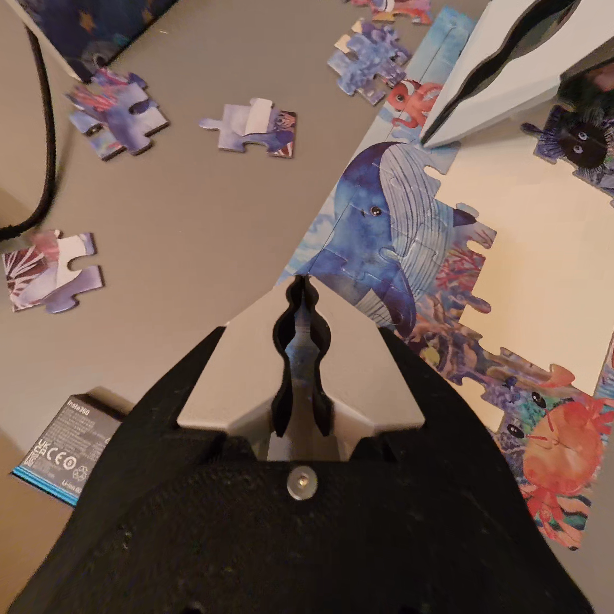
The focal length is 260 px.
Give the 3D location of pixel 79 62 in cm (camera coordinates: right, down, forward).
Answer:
(-13.8, -14.8, 15.6)

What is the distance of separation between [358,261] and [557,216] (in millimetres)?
143

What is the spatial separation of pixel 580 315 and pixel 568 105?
0.157m

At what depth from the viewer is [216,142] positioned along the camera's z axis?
167 mm

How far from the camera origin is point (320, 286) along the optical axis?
0.399ft

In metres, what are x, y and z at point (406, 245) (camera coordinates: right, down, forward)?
(0.063, -0.039, 0.164)

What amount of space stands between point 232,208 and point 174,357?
95mm

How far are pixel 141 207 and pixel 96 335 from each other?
0.079 metres

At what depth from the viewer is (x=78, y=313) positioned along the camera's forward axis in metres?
0.143

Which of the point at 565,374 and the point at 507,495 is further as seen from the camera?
the point at 565,374

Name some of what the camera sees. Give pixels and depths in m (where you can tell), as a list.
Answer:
- white tray [531, 249]: 0.169 m
- dark blue box [99, 26]: 0.155 m
- small grey battery pack [63, 442]: 0.122 m
- partly built sea-creature puzzle [382, 226]: 0.165 m
- black cable [51, 133]
- crab [564, 448]: 0.150 m

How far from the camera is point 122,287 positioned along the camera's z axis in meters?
0.147

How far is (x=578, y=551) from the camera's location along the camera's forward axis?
0.141 meters

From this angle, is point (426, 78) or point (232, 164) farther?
point (426, 78)

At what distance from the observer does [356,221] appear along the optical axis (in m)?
0.164

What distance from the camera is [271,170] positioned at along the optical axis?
0.545 ft

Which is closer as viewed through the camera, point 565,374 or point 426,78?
point 565,374

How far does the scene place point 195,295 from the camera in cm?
15.0
